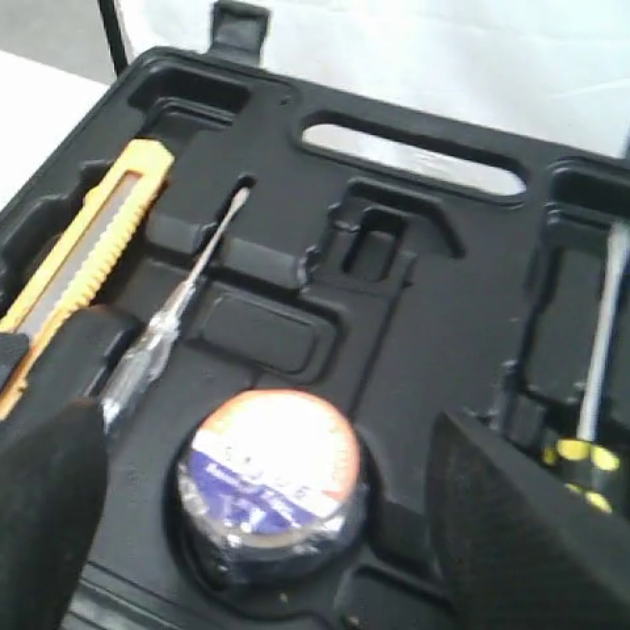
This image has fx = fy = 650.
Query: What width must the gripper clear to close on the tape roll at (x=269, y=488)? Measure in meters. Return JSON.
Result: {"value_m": 0.05}
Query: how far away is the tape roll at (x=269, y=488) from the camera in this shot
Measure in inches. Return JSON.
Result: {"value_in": 7}
